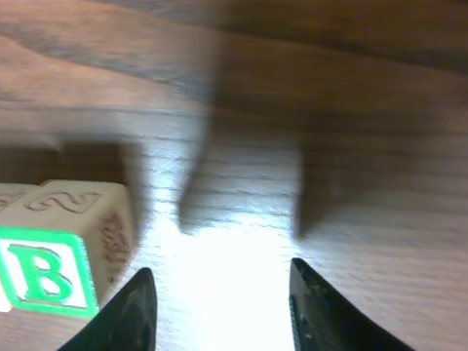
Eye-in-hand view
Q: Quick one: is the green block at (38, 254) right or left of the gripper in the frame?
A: Left.
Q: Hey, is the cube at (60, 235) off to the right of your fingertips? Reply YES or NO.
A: NO.
